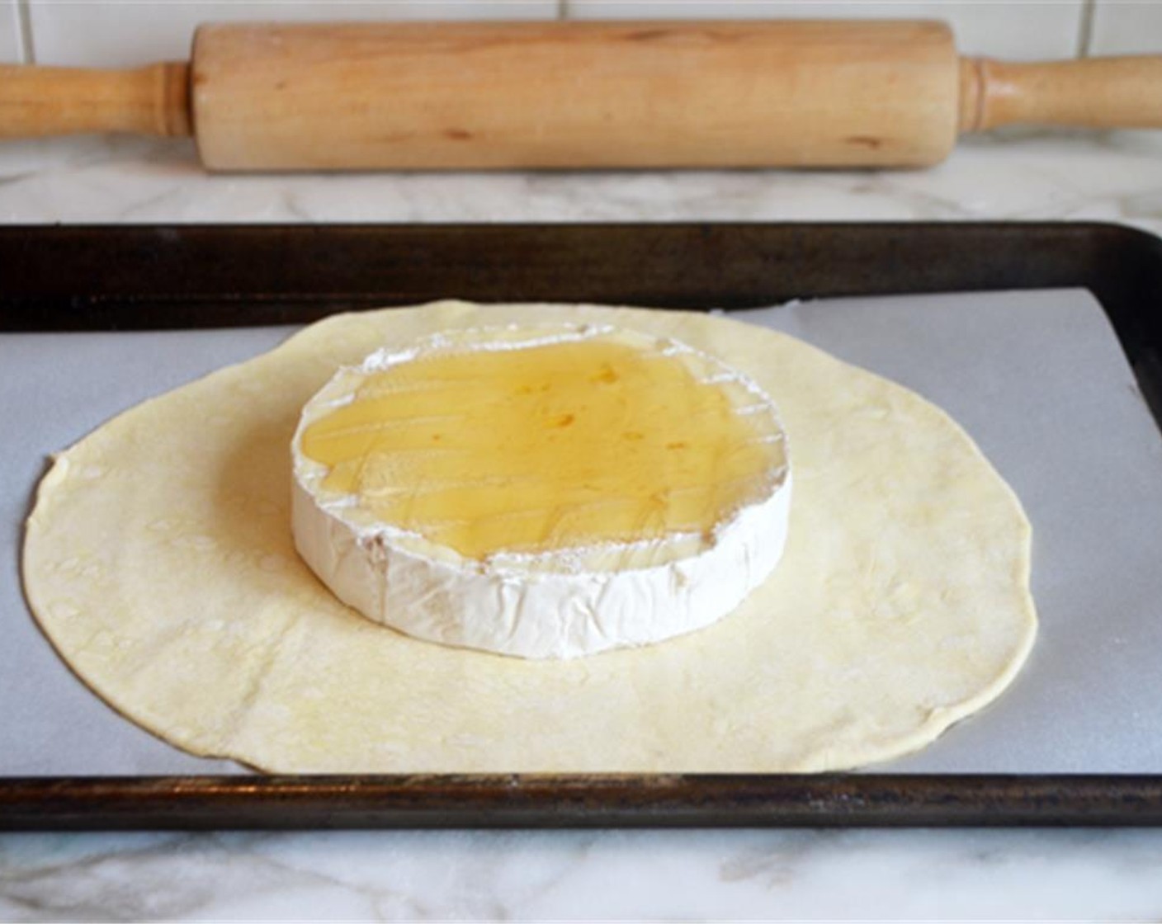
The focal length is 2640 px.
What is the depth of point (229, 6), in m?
0.956
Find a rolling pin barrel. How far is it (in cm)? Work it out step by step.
Pixel: (569, 96)
Edges: (192, 96), (953, 91)
Size in pixels = √((953 - 192)² + (96 - 91)²) = 761 px
Physical size ≈ 25.9 cm
Depth = focal length × physical size / size in pixels = 2640 × 25.9 / 761 = 89.9 cm
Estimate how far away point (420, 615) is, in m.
0.677
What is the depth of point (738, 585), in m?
0.691
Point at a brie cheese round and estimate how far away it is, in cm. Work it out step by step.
Pixel: (543, 488)
Edges: (295, 488), (791, 488)
Size in pixels = 791 - 295 = 496 px
Physical size ≈ 13.0 cm
Depth = focal length × physical size / size in pixels = 2640 × 13.0 / 496 = 69.2 cm
